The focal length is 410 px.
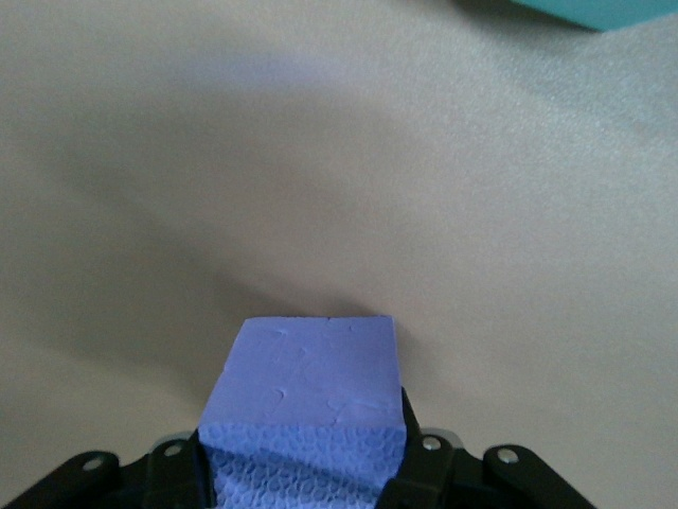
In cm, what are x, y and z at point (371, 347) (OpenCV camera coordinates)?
(1.0, 3.1, 13.9)

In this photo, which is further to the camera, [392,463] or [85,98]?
[85,98]

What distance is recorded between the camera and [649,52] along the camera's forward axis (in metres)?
0.124

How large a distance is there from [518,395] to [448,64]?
0.435 feet

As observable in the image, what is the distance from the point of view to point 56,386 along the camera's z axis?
0.609 ft

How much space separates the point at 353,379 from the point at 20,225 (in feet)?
0.469

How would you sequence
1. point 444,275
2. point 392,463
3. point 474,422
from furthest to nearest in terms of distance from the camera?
1. point 474,422
2. point 444,275
3. point 392,463

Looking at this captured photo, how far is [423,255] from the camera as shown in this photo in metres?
0.152

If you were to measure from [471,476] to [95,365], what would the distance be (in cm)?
16.1

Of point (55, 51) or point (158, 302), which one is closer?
point (55, 51)

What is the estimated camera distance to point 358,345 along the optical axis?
0.139m

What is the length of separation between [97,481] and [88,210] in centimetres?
9.9

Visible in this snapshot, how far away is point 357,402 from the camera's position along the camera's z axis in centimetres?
11.3

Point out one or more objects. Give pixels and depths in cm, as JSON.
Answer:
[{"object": "purple block", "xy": [308, 398], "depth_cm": 11.4}]

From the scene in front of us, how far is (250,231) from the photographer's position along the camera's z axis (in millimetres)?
154

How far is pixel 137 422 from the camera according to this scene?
18.9 cm

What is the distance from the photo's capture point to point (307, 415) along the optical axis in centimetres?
10.8

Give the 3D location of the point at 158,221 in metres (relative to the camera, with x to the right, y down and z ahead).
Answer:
(-0.069, -0.013, 0.155)
